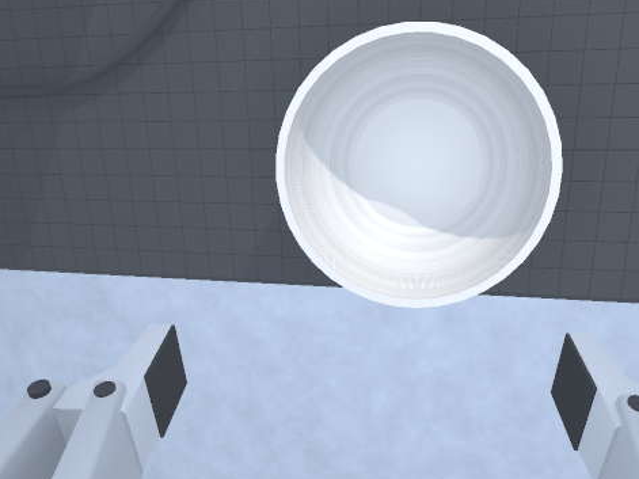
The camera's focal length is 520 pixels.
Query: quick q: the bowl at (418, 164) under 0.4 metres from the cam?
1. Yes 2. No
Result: 1
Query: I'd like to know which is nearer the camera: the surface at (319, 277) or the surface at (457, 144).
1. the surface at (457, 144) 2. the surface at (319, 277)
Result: 1
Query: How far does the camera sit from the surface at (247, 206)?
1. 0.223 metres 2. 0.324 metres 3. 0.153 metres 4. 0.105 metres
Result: 1
